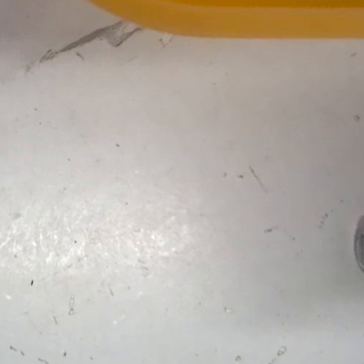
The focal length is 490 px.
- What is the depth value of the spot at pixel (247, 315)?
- about 21.2 centimetres
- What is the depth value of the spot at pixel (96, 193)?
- about 17.7 centimetres
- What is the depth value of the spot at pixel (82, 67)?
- about 16.0 centimetres
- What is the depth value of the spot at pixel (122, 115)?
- about 17.0 centimetres
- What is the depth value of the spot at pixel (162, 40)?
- about 16.5 centimetres
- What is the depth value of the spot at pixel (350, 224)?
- about 21.0 centimetres
